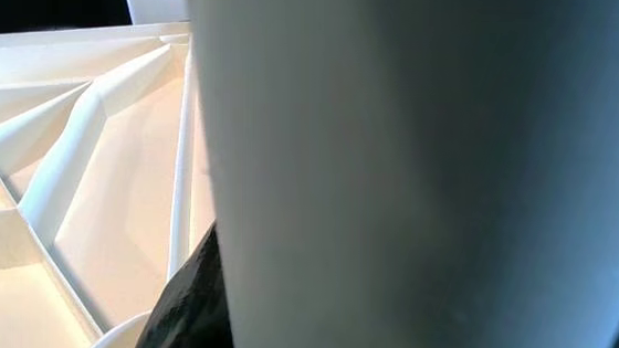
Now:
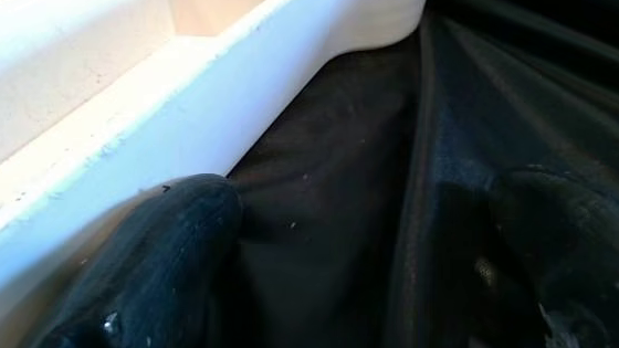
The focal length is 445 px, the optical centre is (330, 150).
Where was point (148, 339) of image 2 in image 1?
on the gripper
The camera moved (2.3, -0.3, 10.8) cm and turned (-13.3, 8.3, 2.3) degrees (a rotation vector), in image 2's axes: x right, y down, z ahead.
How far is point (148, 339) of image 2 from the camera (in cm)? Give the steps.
In image 1: it moves with the camera, so can't triangulate
Estimated depth ~ 6.0 cm
